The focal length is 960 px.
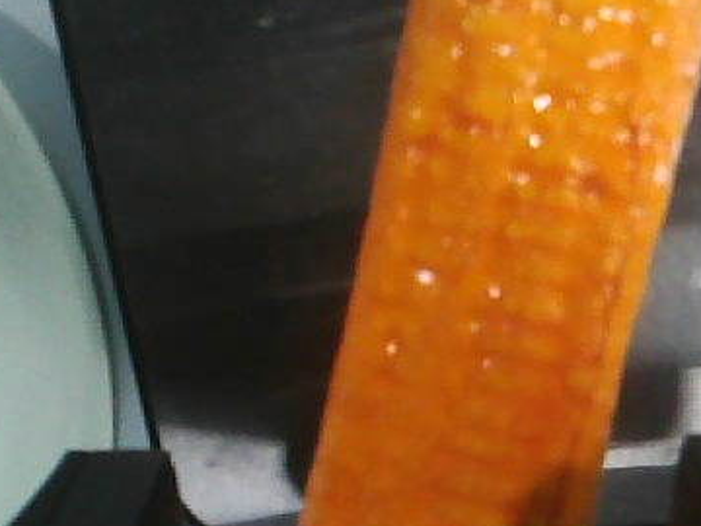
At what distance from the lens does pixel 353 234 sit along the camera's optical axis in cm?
15.1

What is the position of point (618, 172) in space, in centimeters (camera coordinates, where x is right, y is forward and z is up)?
(3.0, 10.5, 1.0)

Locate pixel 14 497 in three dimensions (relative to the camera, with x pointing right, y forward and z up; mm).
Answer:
(-70, 207, -49)

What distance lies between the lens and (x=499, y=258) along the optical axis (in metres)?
0.108

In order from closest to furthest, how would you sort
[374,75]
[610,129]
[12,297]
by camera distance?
[610,129] < [374,75] < [12,297]

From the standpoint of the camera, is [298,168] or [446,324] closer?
[446,324]

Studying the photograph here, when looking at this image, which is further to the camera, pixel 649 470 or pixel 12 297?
pixel 12 297

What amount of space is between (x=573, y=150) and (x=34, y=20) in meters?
0.129

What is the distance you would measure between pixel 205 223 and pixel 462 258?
0.194 feet

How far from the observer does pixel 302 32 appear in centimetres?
14.7

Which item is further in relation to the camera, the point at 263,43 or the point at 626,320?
the point at 263,43

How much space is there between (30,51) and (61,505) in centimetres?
12.0

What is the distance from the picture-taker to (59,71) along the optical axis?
0.192 metres

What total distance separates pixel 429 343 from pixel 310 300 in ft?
0.152

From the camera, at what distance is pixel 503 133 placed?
0.105m

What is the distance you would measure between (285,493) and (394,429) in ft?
0.181

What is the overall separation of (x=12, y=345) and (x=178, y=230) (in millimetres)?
65

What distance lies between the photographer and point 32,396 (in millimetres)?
202

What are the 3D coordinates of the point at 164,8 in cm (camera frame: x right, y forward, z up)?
(-2.9, 15.0, 3.9)

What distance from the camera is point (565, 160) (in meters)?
0.105

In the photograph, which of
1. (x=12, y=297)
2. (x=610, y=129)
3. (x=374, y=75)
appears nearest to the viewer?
(x=610, y=129)

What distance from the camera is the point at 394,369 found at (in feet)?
0.371

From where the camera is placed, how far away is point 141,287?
0.160 m
